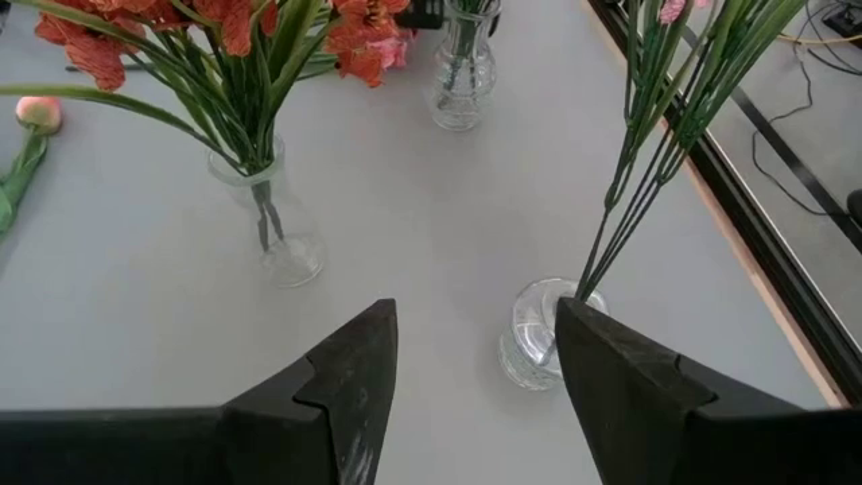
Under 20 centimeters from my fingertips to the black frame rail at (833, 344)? nope
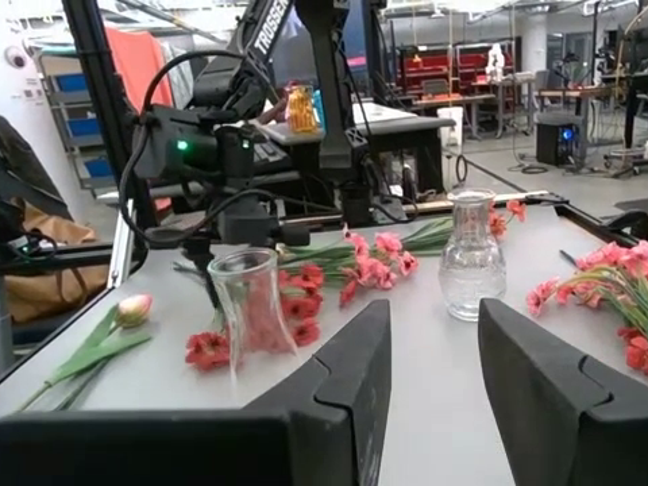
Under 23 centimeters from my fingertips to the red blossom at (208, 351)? nope
